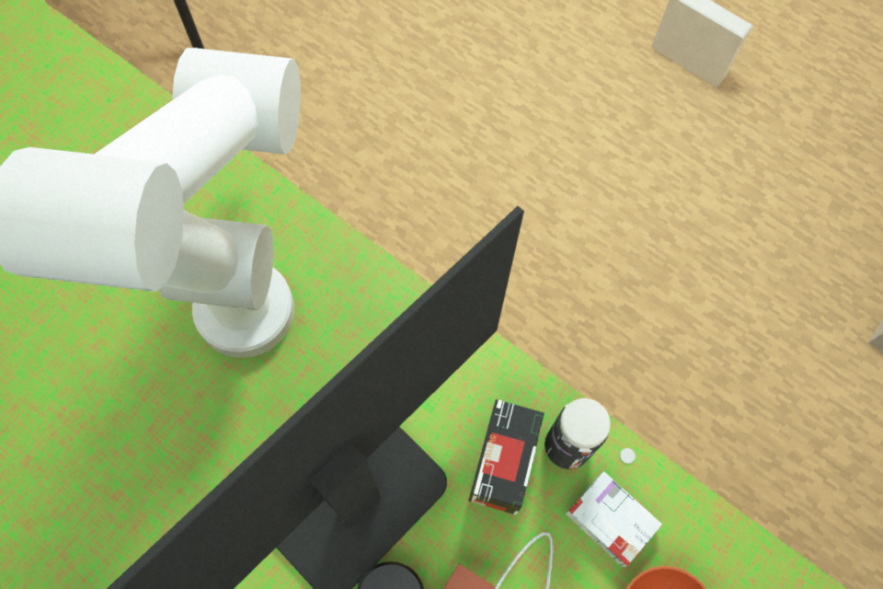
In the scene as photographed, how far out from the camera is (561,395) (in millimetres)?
1156

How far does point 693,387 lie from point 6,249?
5.181 feet

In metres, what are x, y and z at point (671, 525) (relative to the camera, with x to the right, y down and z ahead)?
(0.300, 0.301, 1.094)

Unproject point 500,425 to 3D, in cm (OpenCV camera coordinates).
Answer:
(7.5, 16.6, 106.4)

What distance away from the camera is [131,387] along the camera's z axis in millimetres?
1152

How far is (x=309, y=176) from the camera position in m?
2.100

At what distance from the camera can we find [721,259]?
2.030m

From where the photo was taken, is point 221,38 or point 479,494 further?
point 221,38

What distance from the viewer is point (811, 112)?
7.181ft

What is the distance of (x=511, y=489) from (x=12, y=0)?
113.7 centimetres

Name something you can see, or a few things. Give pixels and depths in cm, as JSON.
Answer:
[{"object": "box", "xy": [613, 519], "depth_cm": 106.6}, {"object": "monitor", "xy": [332, 456], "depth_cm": 84.5}]

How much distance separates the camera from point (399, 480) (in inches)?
43.33

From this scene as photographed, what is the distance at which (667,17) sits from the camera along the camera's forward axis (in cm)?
213.4

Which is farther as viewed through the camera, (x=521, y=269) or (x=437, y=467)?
(x=521, y=269)

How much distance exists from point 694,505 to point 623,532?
115 millimetres

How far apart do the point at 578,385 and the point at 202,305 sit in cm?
100.5

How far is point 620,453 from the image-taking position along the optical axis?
1.126 meters

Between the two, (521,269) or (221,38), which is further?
(221,38)
